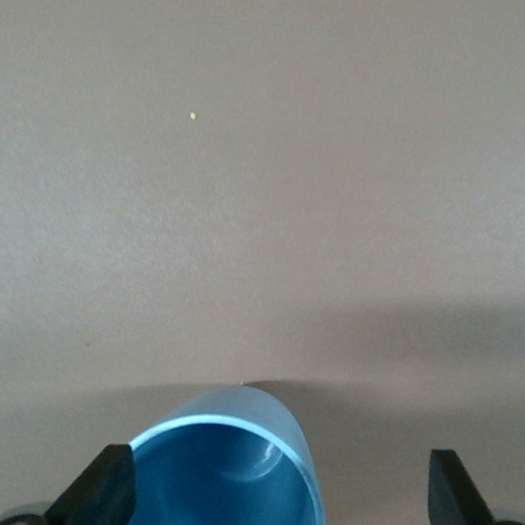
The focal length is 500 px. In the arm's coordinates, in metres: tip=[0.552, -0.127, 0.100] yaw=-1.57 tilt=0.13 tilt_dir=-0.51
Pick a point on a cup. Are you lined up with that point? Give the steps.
Cup: pixel (227, 521)
Spot straight below the gripper: (282, 424)
Offset right in the image ~ -0.026 m
Offset up in the image ~ -0.045 m
Image right, in the arm's axes = (cos(yaw), sin(yaw)) = (cos(-1.57), sin(-1.57)) = (0.001, -1.000)
Image up, in the arm's axes = (-sin(yaw), cos(yaw)) = (1.000, 0.001)
Move = offset right * image right + offset up * image up = -0.026 * (0.001, -1.000) + (-0.045) * (1.000, 0.001) = (-0.045, 0.026) m
New position = tip + move = (0.552, -0.127) + (-0.045, 0.026) = (0.507, -0.101) m
Distance to move = sqrt((-0.045)**2 + 0.026**2) = 0.052 m
Lined up (within 0.02 m)? 0.052 >= 0.02, so no
